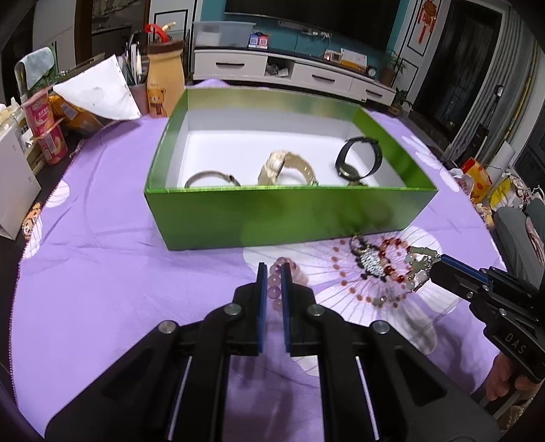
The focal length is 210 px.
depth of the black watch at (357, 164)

30.6 cm.

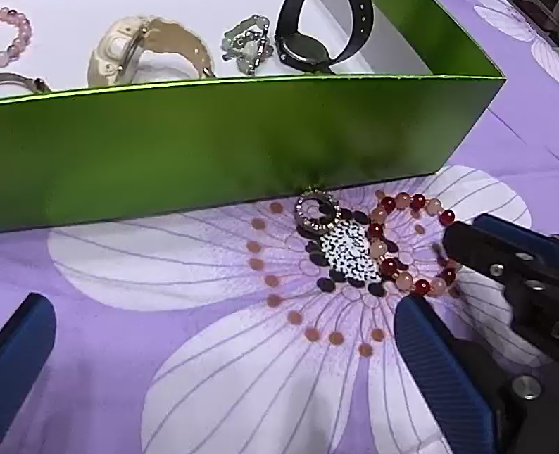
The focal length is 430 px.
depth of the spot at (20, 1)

22.7 cm.

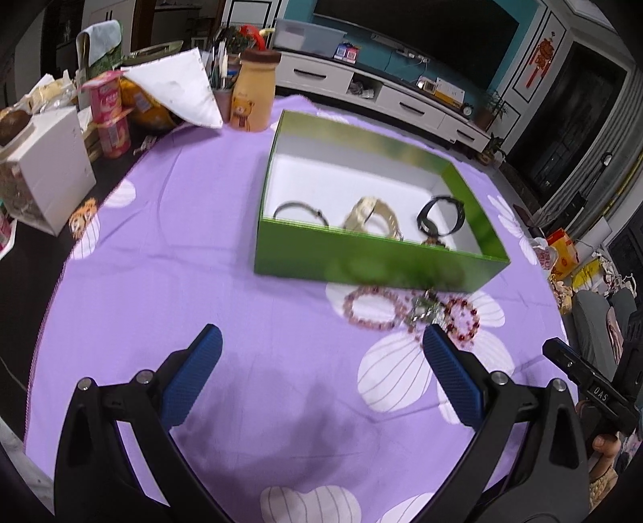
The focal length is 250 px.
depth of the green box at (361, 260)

20.2 cm.

